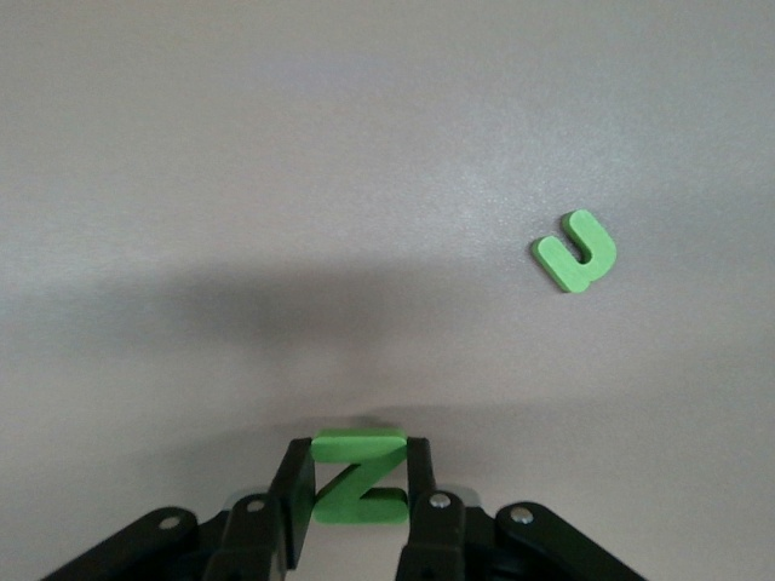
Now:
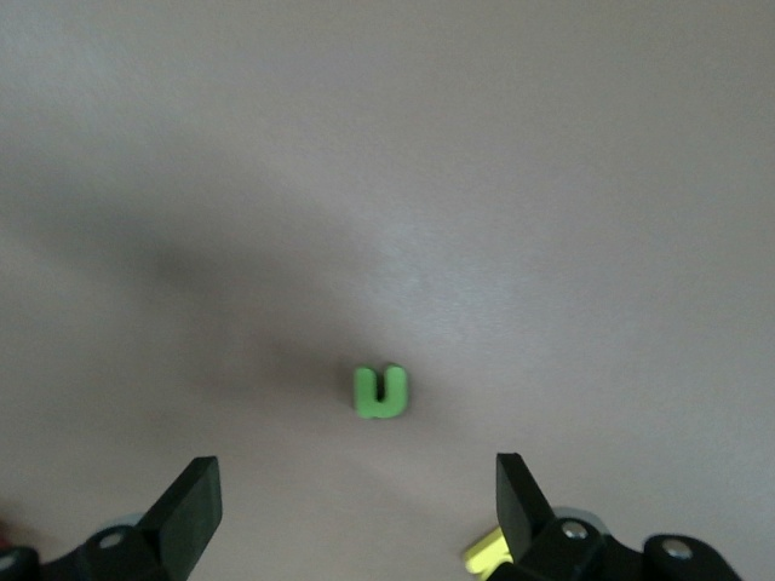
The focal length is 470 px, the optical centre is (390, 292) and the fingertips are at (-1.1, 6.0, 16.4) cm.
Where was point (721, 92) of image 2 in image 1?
out of view
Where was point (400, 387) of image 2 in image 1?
[597, 230]
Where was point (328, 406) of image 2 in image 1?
[531, 307]
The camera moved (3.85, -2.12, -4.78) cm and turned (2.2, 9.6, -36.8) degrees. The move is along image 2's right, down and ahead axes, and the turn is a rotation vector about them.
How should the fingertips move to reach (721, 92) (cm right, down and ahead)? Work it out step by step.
Match in image 1: out of view, so can't triangulate
Depth ≈ 23.5 cm
Right of the camera ≈ 16.8 cm
Down from the camera ≈ -10.1 cm
Offset = (right, down, depth) − fingertips = (16.8, -10.1, 23.5) − (-1.1, 6.0, 16.4) = (17.9, -16.1, 7.1) cm
Would the fingertips close on that exact spot? no
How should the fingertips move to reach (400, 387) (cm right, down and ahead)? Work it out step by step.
Match in image 1: (597, 230)
Lens distortion: small
Without the rotation = (597, 230) rotated by (-2.2, -9.6, 36.8) degrees = (504, 355)
Disparity in x = 504 − 400 = 104 px
Pixels from centre = 504 − 390 = 114 px
Depth = (focal length × move right − pixels from centre × move ahead) ÷ disparity = (470 × 3.85 − 114 × (-4.78)) ÷ 104 = (1809.5 − (-544.92)) ÷ 104 = 2354.42 ÷ 104 = 22.6 cm
Right of the camera = (x − centre x) × depth ÷ focal length = (400 − 390) × 22.6 ÷ 470 = 0.5 cm
Down from the camera = (y − centre y) × depth ÷ focal length = (387 − 292) × 22.6 ÷ 470 = 4.6 cm
Offset = (right, down, depth) − fingertips = (0.5, 4.6, 22.6) − (-1.1, 6.0, 16.4) = (1.6, -1.4, 6.2) cm
Would the fingertips close on that exact spot? no
